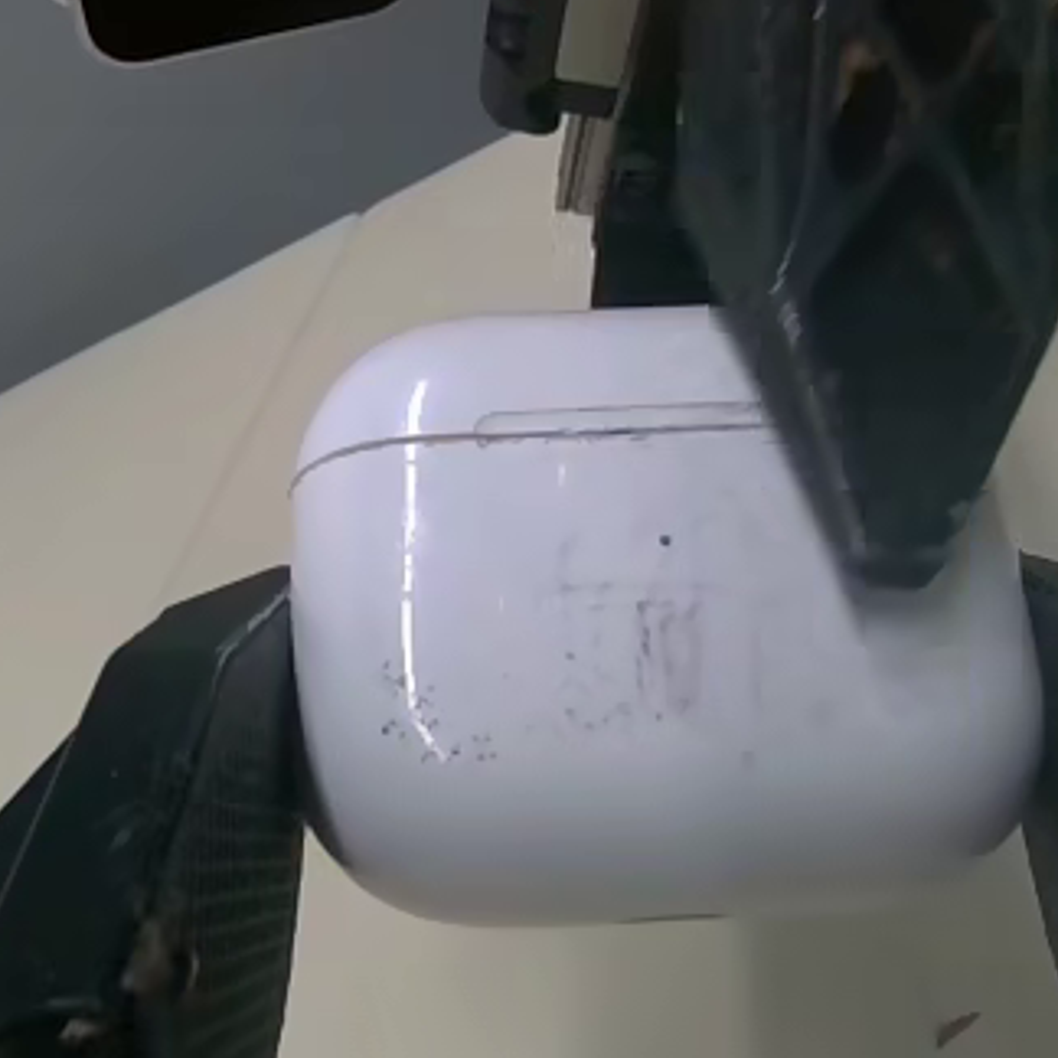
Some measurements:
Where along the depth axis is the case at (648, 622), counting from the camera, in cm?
Approximately 8.1 centimeters
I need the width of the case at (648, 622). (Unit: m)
Approximately 0.048 meters
